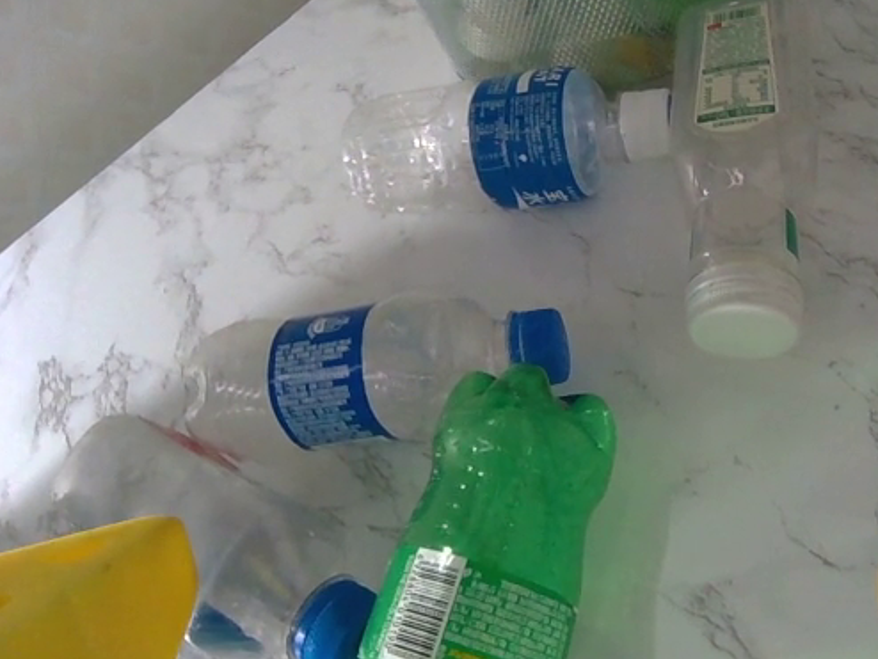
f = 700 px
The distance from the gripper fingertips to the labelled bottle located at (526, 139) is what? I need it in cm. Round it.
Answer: From the end effector fingertips to the labelled bottle located at (526, 139) it is 24 cm.
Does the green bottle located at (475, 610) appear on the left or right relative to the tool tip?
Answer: Relative to my fingers, the green bottle located at (475, 610) is on my left.
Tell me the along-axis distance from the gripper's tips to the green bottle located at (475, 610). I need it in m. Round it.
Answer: Counting only the direction the gripper points, the green bottle located at (475, 610) is ahead of the jaw tips by 0.07 m.
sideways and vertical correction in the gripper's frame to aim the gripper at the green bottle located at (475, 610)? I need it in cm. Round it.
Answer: To line the gripper up with the green bottle located at (475, 610) in its own frame, it should move 2 cm left and 9 cm down.
